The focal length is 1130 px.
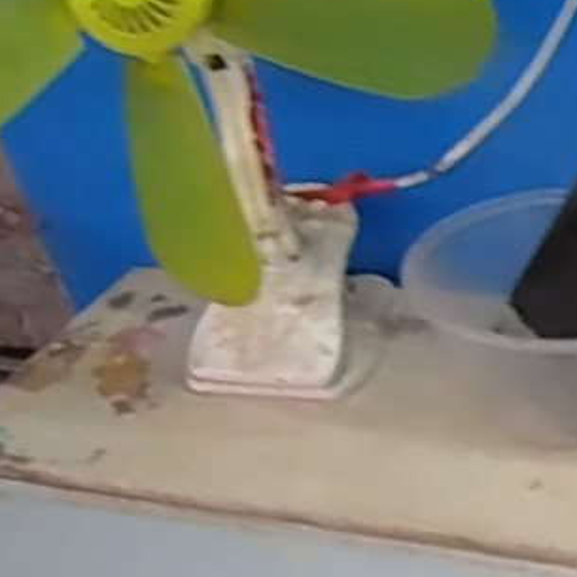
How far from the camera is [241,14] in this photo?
1.739 feet

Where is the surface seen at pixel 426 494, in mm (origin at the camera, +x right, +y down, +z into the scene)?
(68, 101, 558)

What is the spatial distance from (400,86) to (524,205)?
0.364 feet

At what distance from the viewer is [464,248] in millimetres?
611

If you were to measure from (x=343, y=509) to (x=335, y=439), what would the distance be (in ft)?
0.153

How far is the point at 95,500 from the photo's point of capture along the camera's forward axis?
0.589 metres

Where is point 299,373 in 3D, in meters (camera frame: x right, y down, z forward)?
(0.007, 0.047, 0.631)

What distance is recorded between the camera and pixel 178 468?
0.615 metres

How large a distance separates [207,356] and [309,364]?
0.058 meters

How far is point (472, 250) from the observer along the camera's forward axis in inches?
24.14

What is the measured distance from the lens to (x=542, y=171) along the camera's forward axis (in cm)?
60.7

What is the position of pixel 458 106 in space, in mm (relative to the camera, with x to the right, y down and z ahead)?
(99, -106, 648)

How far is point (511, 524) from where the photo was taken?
0.537 metres

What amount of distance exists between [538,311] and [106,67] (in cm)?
24.9

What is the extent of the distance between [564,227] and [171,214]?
0.653 ft

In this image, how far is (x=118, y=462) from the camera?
2.066ft

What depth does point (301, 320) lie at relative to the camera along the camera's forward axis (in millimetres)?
644

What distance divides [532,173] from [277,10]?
0.175m
